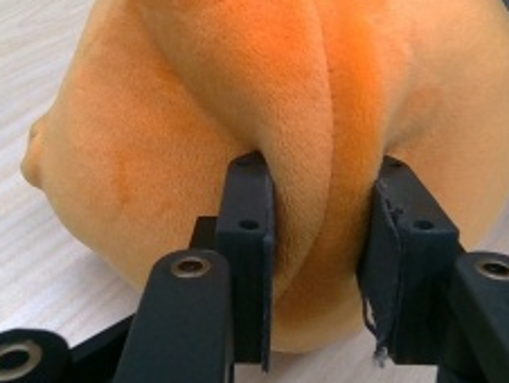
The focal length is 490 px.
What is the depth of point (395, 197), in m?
0.085
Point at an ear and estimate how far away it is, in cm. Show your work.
Pixel: (224, 23)
Edges: (186, 85), (322, 53)
Size in the image = √((322 - 186)² + (85 - 53)²) = 140 px
True size ≈ 2.8 cm
Depth = focal length × true size / size in the image = 490 × 2.8 / 140 = 9.8 cm
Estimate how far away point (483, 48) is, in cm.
12.7
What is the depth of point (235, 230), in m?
0.074
